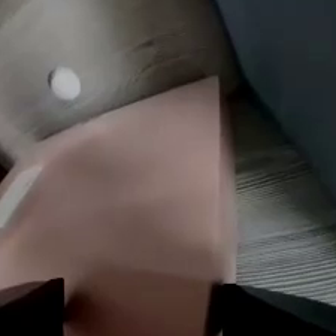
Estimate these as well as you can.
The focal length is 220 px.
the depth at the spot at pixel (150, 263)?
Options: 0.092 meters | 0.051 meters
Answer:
0.092 meters
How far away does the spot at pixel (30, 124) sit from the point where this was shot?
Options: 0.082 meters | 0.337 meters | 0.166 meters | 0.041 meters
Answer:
0.337 meters
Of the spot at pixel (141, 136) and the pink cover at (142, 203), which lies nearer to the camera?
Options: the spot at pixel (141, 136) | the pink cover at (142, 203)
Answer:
the pink cover at (142, 203)
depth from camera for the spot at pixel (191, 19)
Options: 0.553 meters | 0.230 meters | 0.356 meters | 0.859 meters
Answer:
0.230 meters
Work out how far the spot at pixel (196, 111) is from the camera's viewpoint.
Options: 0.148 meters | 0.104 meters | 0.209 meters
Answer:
0.148 meters
